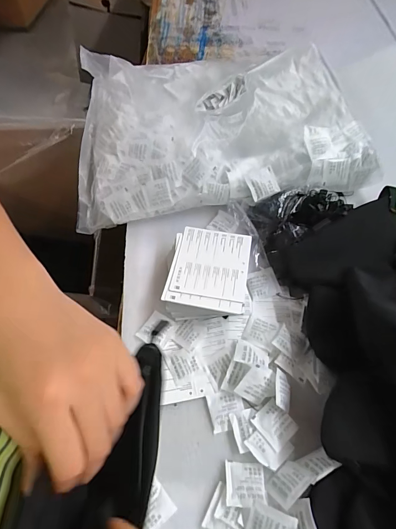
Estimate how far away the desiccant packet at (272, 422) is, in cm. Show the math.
Edges: (259, 409), (289, 440)
Actual size ≈ 4.7 cm
Apparent size = √((289 − 259)² + (440 − 409)²) = 43 px
Focal length ≈ 330 px
Distance from the camera = focal length × actual size / apparent size = 330 × 4.7 / 43 = 36.1 cm
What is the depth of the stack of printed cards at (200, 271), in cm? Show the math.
Edges: (168, 271), (248, 271)
Actual size ≈ 10.3 cm
Apparent size = 248 − 168 = 80 px
Distance from the camera = focal length × actual size / apparent size = 330 × 10.3 / 80 = 42.5 cm
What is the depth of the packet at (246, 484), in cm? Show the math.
Edges: (245, 462), (245, 507)
Actual size ≈ 4.5 cm
Apparent size = 507 − 462 = 45 px
Distance from the camera = focal length × actual size / apparent size = 330 × 4.5 / 45 = 33.0 cm
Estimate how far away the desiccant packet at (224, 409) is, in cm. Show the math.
Edges: (219, 391), (228, 430)
Actual size ≈ 4.5 cm
Apparent size = √((228 − 219)² + (430 − 391)²) = 40 px
Distance from the camera = focal length × actual size / apparent size = 330 × 4.5 / 40 = 37.1 cm
